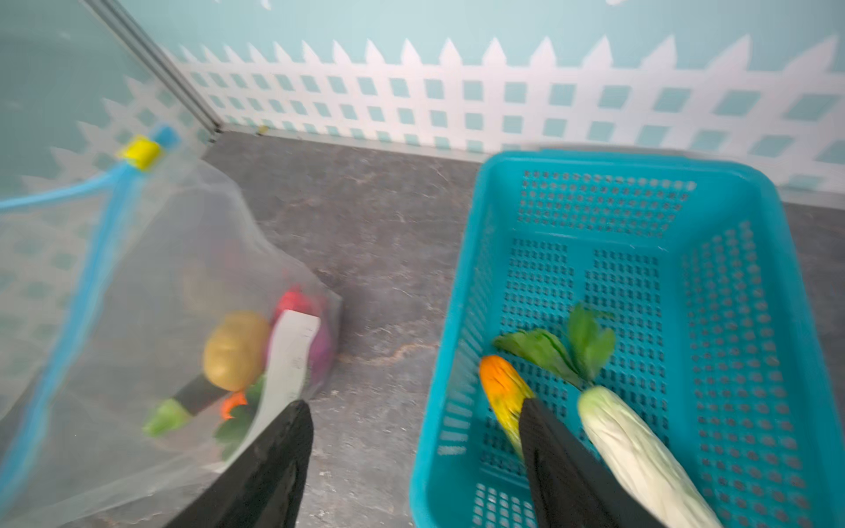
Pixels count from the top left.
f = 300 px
If I rotate the picture 270 degrees clockwise, is the gripper above or below the corn located at (502, 387)?
Answer:
Below.
If a right-to-left scan line sweeps across the photo, does it pass the gripper after or before the corn located at (502, 387)?
Answer:
After.
